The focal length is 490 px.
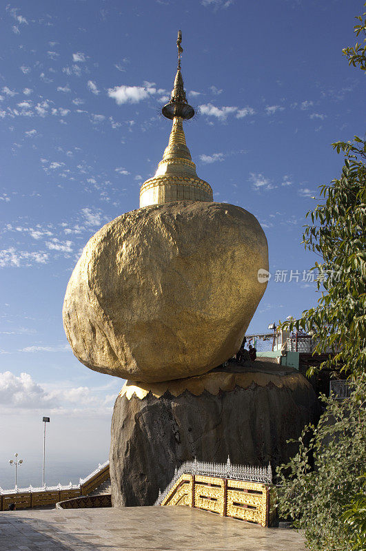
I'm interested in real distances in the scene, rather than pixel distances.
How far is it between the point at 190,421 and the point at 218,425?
2.80 ft

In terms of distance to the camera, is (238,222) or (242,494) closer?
(242,494)

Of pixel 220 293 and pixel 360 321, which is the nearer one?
pixel 360 321

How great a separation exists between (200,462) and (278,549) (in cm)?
594

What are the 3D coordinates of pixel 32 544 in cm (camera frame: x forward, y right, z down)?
(749, -231, 411)

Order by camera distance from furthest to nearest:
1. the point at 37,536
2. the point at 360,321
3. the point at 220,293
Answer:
the point at 220,293 → the point at 37,536 → the point at 360,321

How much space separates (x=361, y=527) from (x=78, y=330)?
38.5 ft

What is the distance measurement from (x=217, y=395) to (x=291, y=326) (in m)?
7.85

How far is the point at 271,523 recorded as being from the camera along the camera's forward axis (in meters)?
9.95

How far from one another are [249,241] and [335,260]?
276 inches

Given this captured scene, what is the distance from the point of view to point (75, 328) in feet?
51.5

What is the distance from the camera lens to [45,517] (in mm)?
9656

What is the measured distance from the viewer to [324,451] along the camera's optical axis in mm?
7043

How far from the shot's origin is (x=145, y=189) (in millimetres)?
21266

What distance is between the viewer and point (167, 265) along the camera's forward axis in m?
13.7

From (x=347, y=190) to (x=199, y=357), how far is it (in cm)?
792

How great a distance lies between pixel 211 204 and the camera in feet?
48.5

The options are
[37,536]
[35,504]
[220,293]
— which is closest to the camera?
[37,536]

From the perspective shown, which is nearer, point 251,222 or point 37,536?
point 37,536

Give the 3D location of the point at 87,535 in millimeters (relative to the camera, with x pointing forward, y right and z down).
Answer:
(8305, -1612, 4410)

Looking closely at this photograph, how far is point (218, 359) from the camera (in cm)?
1472

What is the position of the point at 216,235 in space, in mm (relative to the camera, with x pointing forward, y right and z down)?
(13945, 942, -1128)

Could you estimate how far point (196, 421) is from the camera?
1430 cm
